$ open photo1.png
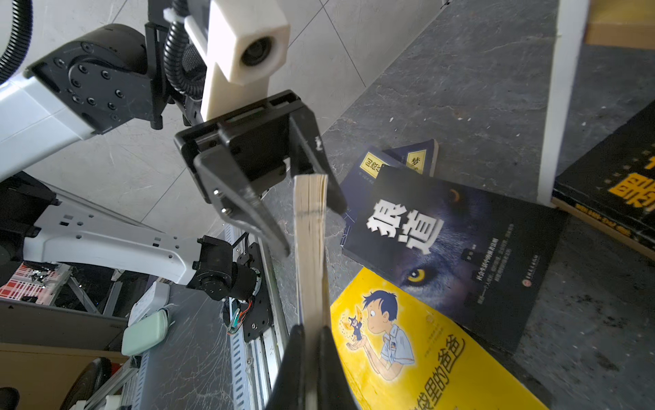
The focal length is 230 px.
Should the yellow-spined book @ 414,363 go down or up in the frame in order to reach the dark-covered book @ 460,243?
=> up
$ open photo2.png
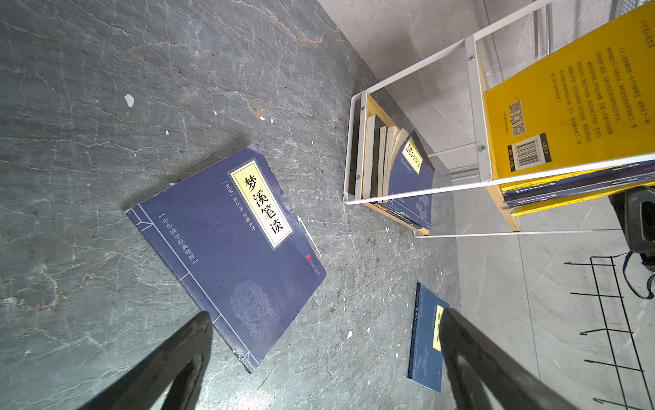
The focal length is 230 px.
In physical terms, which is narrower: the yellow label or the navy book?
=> the yellow label
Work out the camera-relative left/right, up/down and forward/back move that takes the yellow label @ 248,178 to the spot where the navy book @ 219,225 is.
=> left 21 millimetres, down 46 millimetres, back 25 millimetres
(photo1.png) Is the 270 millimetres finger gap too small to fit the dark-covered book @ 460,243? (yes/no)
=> no
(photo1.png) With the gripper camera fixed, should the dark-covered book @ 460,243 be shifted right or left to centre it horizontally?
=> left
